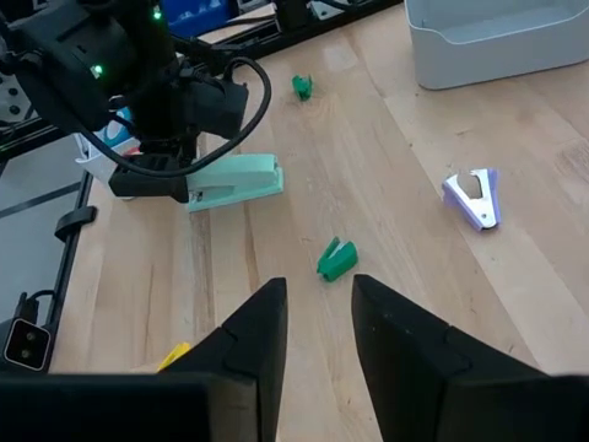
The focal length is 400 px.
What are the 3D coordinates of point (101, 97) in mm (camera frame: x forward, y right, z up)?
(265, -132, 84)

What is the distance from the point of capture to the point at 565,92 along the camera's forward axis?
1.354ft

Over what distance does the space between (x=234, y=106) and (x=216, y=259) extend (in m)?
0.16

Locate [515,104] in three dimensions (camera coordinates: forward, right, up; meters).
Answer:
(0.422, 0.231, 0.121)

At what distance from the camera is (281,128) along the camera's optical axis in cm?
51.5

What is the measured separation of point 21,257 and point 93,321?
6.229 feet

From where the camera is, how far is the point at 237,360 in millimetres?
61

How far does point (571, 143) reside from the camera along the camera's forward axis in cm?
37.4

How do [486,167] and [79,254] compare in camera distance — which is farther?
[79,254]

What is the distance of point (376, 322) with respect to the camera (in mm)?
84

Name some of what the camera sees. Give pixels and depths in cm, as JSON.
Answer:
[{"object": "pale purple stapler remover", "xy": [476, 197], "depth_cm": 35.1}]

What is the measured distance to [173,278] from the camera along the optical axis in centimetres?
41.3

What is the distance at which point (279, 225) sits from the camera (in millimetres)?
415

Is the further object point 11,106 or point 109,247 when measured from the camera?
point 11,106

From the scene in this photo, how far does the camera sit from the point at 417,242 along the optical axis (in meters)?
0.36

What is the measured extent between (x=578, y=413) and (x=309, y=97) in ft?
1.75

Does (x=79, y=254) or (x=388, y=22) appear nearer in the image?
(x=79, y=254)
